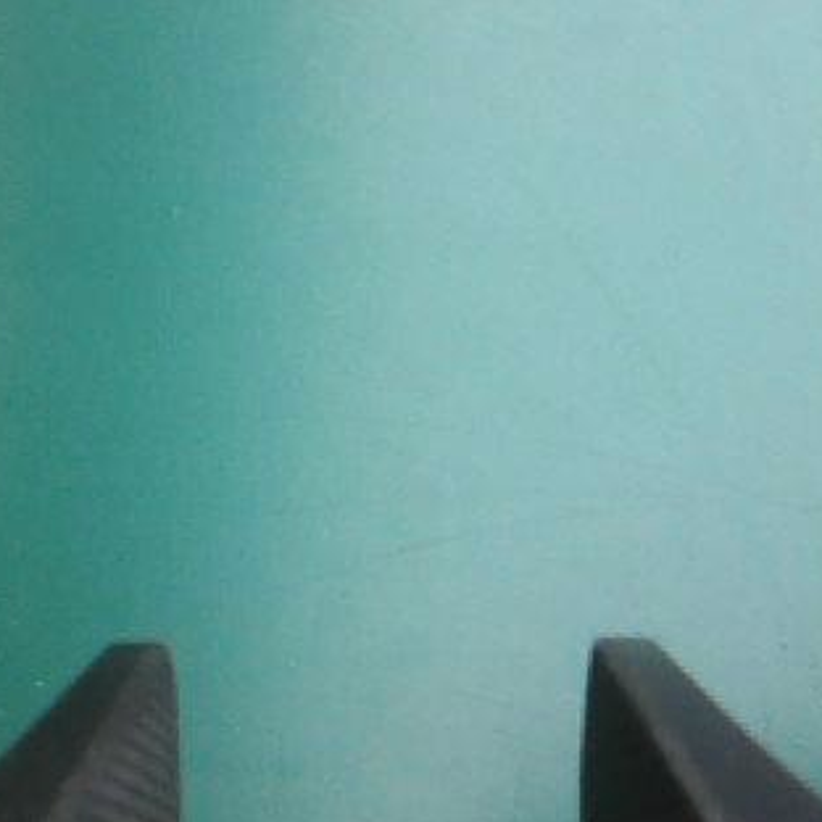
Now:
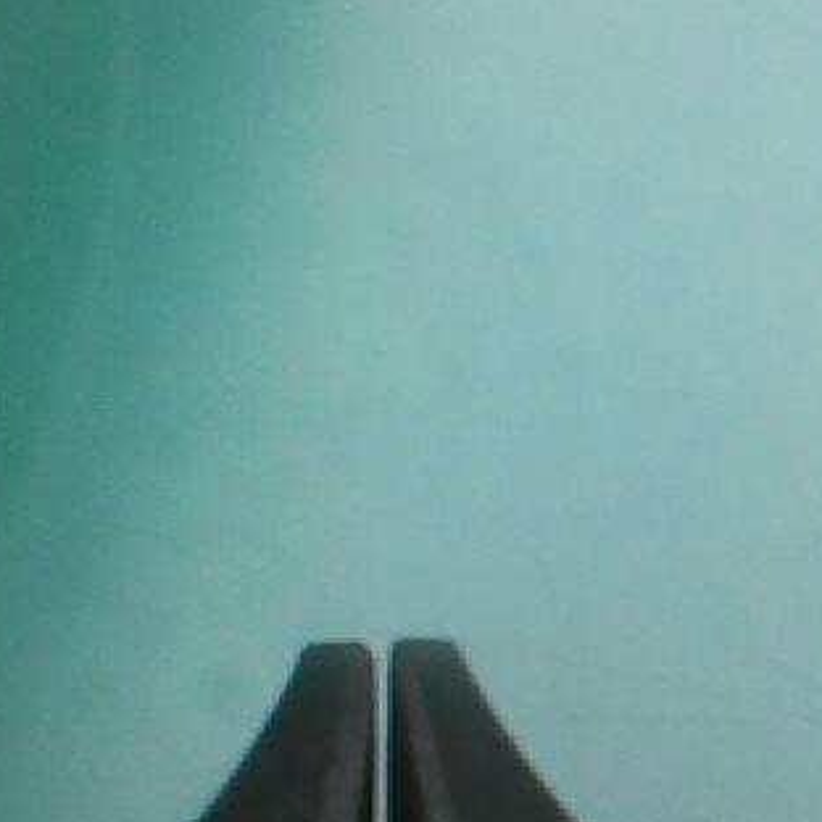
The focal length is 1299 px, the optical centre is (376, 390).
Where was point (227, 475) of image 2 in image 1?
[62, 405]
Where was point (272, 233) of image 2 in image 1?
[70, 184]
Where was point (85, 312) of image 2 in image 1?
out of view
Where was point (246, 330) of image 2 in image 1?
[59, 277]
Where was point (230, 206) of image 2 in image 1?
[29, 172]
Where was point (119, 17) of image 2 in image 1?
out of view
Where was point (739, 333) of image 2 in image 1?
[532, 140]
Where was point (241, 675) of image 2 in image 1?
[100, 564]
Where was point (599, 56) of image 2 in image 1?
out of view
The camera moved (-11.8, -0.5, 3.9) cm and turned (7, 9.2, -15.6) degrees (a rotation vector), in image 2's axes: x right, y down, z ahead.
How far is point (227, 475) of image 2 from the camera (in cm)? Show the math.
In image 1: (62, 405)
Lens distortion: small
Without the rotation = (62, 405) rotated by (-7, -9.2, 15.6) degrees = (-184, 448)
Parallax in x = -184 - 227 = -411 px
Pixels from centre = -184 - 376 = -560 px
Depth = (focal length × move right - pixels from centre × move ahead) / parallax = (1299 × (-11.8) - (-560) × 3.9) / (-411) = (-15328.2 - (-2184)) / (-411) = -13144.2 / (-411) = 32.0 cm
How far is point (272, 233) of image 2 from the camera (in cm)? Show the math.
In image 1: (70, 184)
Lens distortion: small
Without the rotation = (70, 184) rotated by (-7, -9.2, 15.6) degrees = (-103, 231)
Parallax in x = -103 - 272 = -375 px
Pixels from centre = -103 - 376 = -479 px
Depth = (focal length × move right - pixels from centre × move ahead) / parallax = (1299 × (-11.8) - (-479) × 3.9) / (-375) = (-15328.2 - (-1868.1)) / (-375) = -13460.1 / (-375) = 35.9 cm
